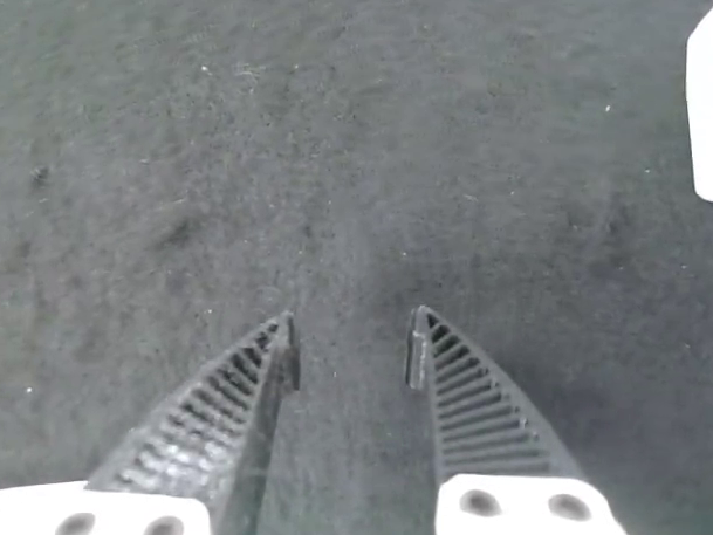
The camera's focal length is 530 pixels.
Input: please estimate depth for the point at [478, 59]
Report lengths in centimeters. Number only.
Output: 15.5
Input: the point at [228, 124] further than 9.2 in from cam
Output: no
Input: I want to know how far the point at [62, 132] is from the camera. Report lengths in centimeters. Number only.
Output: 17.9
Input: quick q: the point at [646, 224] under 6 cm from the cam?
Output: no
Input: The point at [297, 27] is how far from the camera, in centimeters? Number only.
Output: 16.7
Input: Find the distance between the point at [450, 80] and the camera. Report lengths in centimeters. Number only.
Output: 15.6
